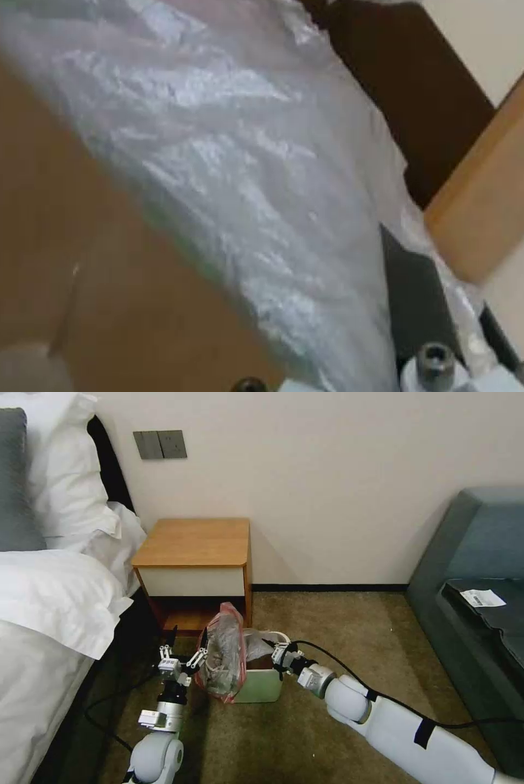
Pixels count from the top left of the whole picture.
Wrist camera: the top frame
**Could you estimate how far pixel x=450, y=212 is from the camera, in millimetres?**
342 millimetres

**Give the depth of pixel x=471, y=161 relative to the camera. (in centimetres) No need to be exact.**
32 centimetres

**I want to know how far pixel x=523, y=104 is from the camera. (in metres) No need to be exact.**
0.29 metres

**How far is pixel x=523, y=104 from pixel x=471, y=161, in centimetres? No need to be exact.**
5 centimetres

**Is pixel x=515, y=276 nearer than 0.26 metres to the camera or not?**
No

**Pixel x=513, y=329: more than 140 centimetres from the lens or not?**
No

